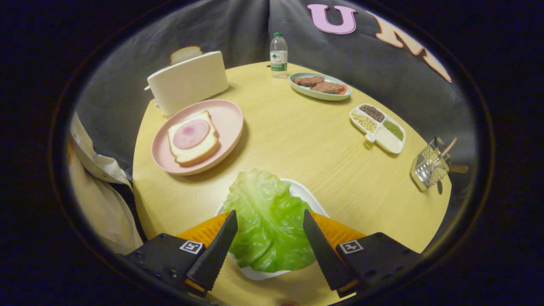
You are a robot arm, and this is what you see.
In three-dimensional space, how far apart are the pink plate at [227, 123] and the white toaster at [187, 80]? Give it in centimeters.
About 19.6 cm, straight-line.

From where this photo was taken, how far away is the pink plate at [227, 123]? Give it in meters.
Somewhere near 0.268 m.

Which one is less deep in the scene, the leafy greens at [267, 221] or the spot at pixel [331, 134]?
Looks like the leafy greens at [267, 221].

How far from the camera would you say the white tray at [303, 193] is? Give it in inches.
I'd say 7.6 in.

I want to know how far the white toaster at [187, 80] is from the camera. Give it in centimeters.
It's roughly 24.7 cm from the lens.

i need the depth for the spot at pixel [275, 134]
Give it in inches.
About 10.9 in from the camera.

